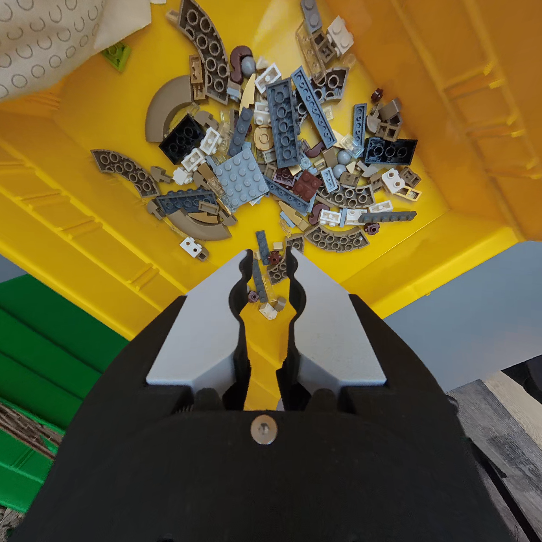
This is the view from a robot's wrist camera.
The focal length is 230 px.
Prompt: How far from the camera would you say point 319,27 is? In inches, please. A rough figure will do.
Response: 5 inches

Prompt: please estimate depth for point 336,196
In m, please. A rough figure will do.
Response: 0.18 meters

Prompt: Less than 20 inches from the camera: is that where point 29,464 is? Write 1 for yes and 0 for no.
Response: 1

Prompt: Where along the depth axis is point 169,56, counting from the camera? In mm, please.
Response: 149 millimeters

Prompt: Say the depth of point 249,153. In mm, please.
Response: 159 millimeters

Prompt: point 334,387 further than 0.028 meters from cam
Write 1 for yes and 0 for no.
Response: 1

